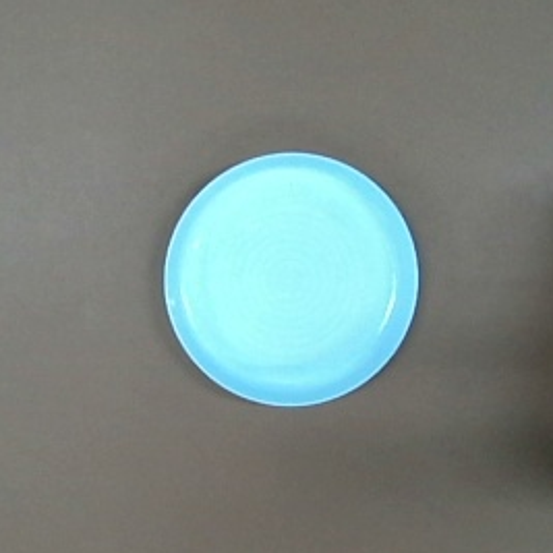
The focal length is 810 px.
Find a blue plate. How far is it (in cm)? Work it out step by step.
Position in the image: (290, 264)
Edge pixels: (201, 369), (380, 191)
Size in pixels = sqrt((380 - 201)^2 + (369 - 191)^2) = 252 px
Actual size: about 18.6 cm
Distance from the camera = focal length * actual size / size in pixels = 810 * 18.6 / 252 = 59.8 cm
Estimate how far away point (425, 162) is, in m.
0.600
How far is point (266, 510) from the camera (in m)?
0.619
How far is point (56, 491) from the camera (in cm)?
61.9
